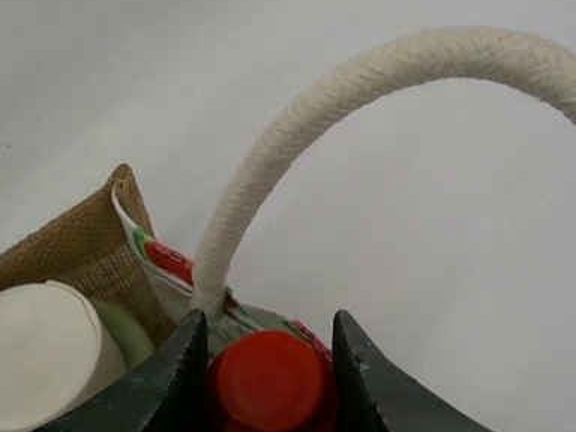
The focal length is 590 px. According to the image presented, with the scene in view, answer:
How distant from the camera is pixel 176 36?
47.3cm

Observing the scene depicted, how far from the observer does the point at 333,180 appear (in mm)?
394

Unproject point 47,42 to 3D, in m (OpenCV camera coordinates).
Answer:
(-0.190, -0.136, 0.469)

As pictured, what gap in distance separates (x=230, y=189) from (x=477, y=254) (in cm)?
25.3

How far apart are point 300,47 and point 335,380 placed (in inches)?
14.91

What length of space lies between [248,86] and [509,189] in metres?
0.200

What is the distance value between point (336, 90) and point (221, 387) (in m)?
0.066

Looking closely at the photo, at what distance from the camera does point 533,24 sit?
482mm

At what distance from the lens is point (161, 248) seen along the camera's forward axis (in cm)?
18.7

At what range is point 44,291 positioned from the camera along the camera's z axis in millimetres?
179

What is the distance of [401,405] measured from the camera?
0.293ft

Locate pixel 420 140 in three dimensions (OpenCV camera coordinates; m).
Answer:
(0.093, -0.053, 0.415)

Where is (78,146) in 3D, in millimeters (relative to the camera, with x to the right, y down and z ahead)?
(-146, -48, 411)

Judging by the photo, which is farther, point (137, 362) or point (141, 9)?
point (141, 9)

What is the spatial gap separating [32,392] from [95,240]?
6.0 centimetres

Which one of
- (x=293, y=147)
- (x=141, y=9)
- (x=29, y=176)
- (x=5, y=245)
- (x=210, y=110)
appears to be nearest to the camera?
(x=293, y=147)

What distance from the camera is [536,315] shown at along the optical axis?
340 mm

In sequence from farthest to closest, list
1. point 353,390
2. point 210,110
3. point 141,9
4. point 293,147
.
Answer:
point 141,9
point 210,110
point 293,147
point 353,390

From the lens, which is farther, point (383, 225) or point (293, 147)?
point (383, 225)

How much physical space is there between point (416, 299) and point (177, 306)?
17.5 cm

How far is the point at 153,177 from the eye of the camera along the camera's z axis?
1.296 ft

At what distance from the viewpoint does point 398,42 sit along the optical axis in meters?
0.119

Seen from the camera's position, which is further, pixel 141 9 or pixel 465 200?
pixel 141 9
